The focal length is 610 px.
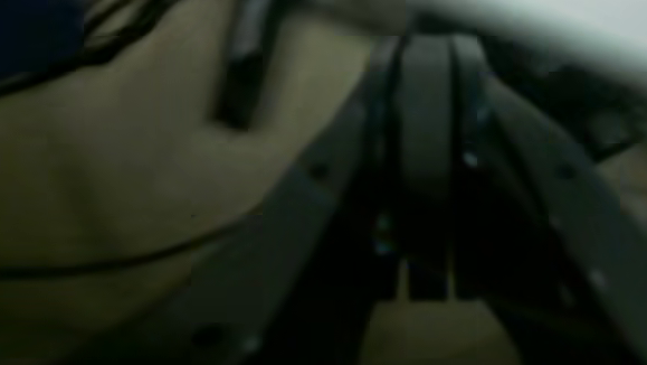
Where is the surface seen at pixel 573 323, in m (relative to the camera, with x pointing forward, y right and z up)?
(0.065, 0.028, -0.016)

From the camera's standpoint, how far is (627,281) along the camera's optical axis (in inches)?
2.35

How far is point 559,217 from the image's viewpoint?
0.225 feet

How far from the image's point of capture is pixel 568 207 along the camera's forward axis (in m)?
0.070

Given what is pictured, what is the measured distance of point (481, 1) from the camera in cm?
13.8

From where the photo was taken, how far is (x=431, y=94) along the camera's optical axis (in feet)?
0.304

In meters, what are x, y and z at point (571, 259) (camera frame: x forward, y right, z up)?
(0.063, 0.027, -0.009)

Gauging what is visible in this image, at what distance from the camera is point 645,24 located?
0.420ft

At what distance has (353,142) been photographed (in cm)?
8.8

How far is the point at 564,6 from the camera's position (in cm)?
13.2

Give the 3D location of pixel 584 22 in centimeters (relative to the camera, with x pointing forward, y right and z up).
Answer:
(13.2, 6.1, 3.7)

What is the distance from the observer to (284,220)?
0.253 feet
